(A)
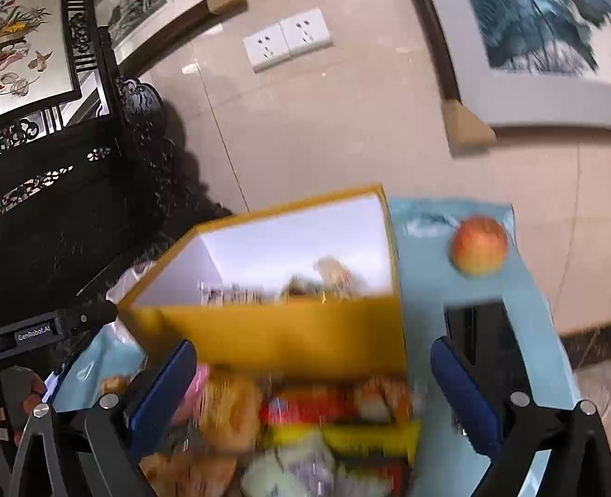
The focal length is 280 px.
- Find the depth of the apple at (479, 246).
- Around 28.9 centimetres
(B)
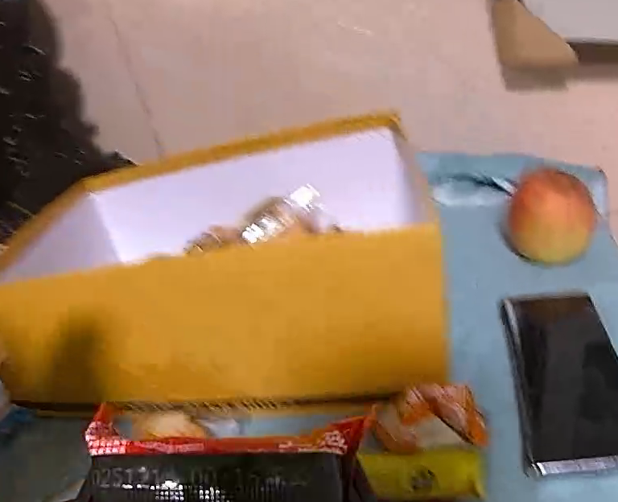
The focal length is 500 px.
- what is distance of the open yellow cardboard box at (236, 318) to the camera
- Around 25.5 centimetres
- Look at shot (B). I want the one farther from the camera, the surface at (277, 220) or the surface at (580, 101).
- The surface at (580, 101)
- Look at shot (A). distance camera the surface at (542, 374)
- Around 16.8 centimetres
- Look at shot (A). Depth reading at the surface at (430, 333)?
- Around 27.5 centimetres
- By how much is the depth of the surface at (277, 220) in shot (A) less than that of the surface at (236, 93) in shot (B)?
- 19.5 centimetres
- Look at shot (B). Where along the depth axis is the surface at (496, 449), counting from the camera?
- Around 23.7 centimetres
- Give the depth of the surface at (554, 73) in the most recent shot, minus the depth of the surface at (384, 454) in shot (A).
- 36.6 centimetres
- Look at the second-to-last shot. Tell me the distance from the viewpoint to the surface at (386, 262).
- Around 41.1 centimetres
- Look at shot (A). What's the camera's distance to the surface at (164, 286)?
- Around 37.9 centimetres
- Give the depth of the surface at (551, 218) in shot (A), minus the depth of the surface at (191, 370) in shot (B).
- 18.0 centimetres
